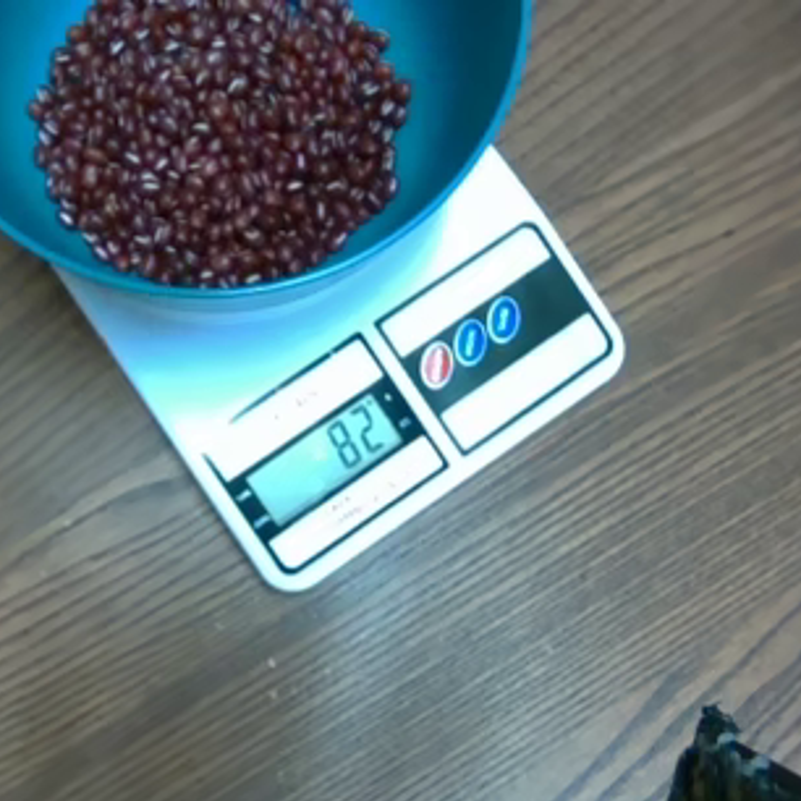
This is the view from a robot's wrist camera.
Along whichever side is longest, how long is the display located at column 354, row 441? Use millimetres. It measures roughly 52 mm.
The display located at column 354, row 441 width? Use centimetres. 2.1 cm wide.
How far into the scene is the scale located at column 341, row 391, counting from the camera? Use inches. Approximately 11.4 in.
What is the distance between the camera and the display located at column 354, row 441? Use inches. I'd estimate 11.4 in.
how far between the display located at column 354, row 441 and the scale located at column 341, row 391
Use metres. About 0.017 m, straight-line.
